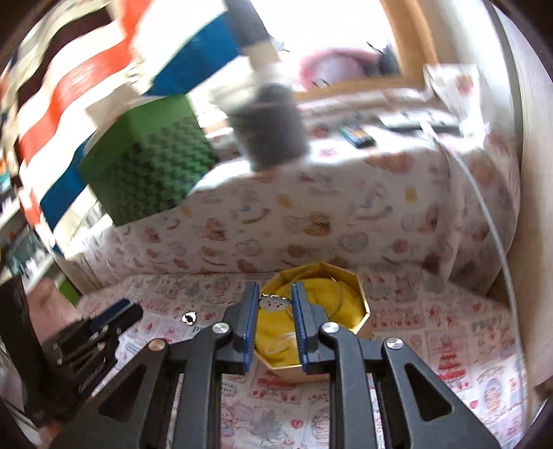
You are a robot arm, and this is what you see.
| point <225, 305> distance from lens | 27.3 centimeters |
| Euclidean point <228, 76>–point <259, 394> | 35.0 centimeters |
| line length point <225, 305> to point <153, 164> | 20.3 centimeters |
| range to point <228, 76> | 20.1 centimeters |
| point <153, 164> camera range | 19.7 centimeters |
